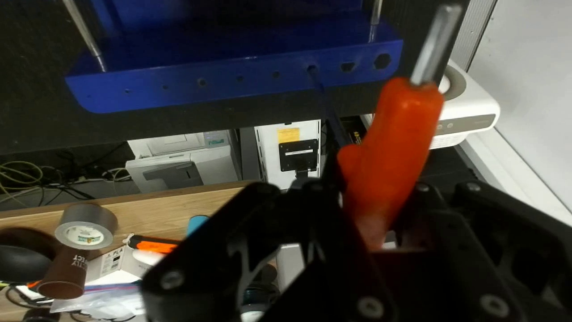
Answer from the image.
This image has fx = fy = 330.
Work out whether the point at (62, 220) or the point at (169, 290) is the more distant one. Reply in plain English. Answer: Comparing the point at (62, 220) with the point at (169, 290), the object at greater depth is the point at (62, 220).
